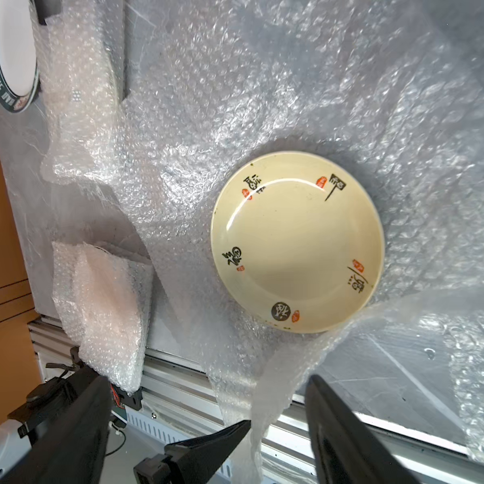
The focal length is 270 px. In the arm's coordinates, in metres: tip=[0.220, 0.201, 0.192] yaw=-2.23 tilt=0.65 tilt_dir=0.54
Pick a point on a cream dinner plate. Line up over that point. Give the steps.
Cream dinner plate: at (296, 241)
Going straight down, the gripper lands at: (330, 256)
Gap right in the picture ≈ -0.031 m
Gap up in the picture ≈ 0.009 m
Picture right, in the arm's axes = (cos(yaw), sin(yaw)) = (cos(-2.23), sin(-2.23)) = (-0.612, -0.790)
Picture up, in the arm's axes = (-sin(yaw), cos(yaw)) = (0.790, -0.612)
Move = gap right × picture right + gap up × picture up = -0.031 × (-0.612, -0.790) + 0.009 × (0.790, -0.612) = (0.026, 0.019) m
Goal = tip + move = (0.220, 0.201) + (0.026, 0.019) = (0.246, 0.220) m
Distance to move = √(0.026² + 0.019²) = 0.032 m
Lined up to begin with (within 0.02 m)? 0.032 ≥ 0.02, so no
